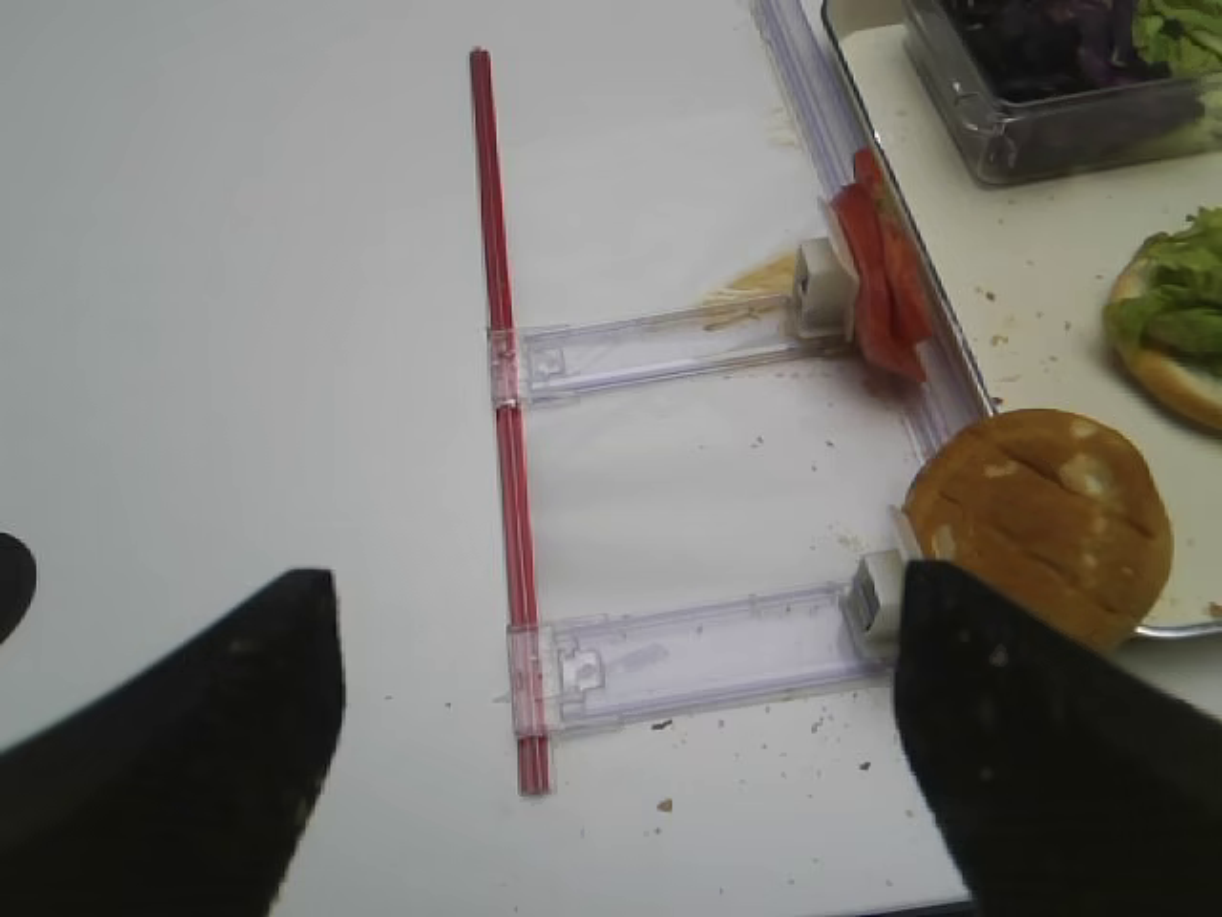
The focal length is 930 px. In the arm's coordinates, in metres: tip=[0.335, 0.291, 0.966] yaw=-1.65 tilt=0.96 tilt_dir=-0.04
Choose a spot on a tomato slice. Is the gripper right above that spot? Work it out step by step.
Tomato slice: pixel (884, 352)
Spot straight below the gripper: (646, 870)
Offset right in the image ≈ 0.097 m
Offset up in the image ≈ 0.173 m
Image right, in the arm's axes = (cos(yaw), sin(yaw)) = (cos(-1.65), sin(-1.65)) = (-0.079, -0.997)
Image up, in the arm's axes = (-sin(yaw), cos(yaw)) = (0.997, -0.079)
Move = offset right × image right + offset up × image up = 0.097 × (-0.079, -0.997) + 0.173 × (0.997, -0.079) = (0.165, -0.110) m
New position = tip + move = (0.335, 0.291) + (0.165, -0.110) = (0.500, 0.181) m
Distance to move = √(0.165² + (-0.110)²) = 0.198 m
Lined up (within 0.02 m)? 0.198 ≥ 0.02, so no
